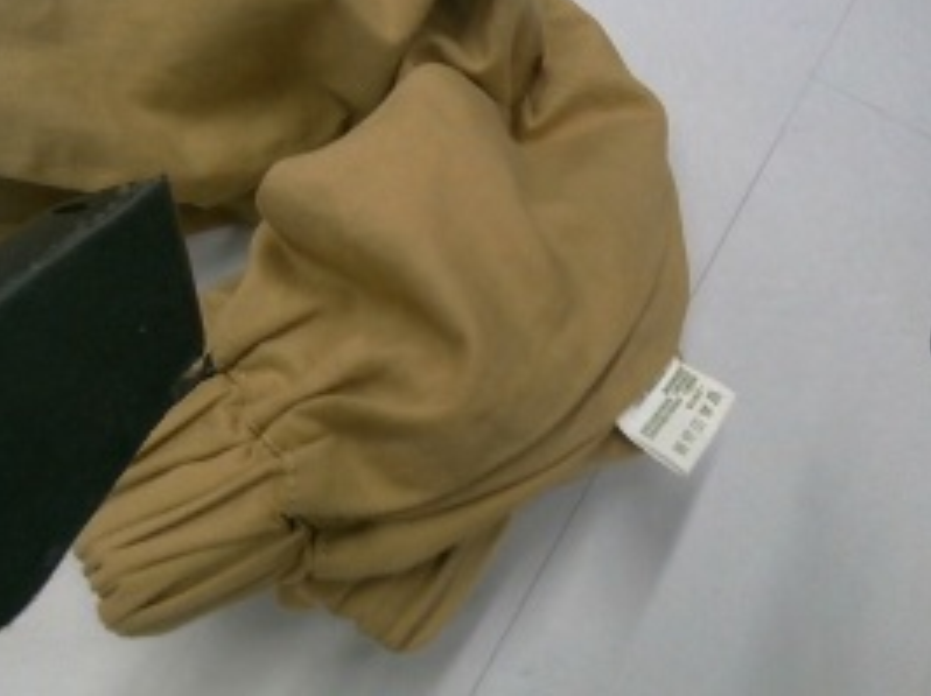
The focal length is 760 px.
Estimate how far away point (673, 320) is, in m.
0.17
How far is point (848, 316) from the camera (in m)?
0.22
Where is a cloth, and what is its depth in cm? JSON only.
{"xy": [348, 225], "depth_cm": 14.7}
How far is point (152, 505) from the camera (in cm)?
13.5
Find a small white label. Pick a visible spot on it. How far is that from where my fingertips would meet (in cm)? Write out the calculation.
Where the fingertips would meet: at (544, 243), depth ≈ 10.8 cm
Small white label: at (677, 417), depth ≈ 16.2 cm
Forward = object depth - fingertip depth = 16.2 - 10.8 = 5.4 cm
Right of the fingertips ≈ 3.1 cm
Down from the fingertips ≈ 3.5 cm
Total distance = √(forward² + right² + down²) = √(5.4² + 3.1² + 3.5²) = 7.1 cm
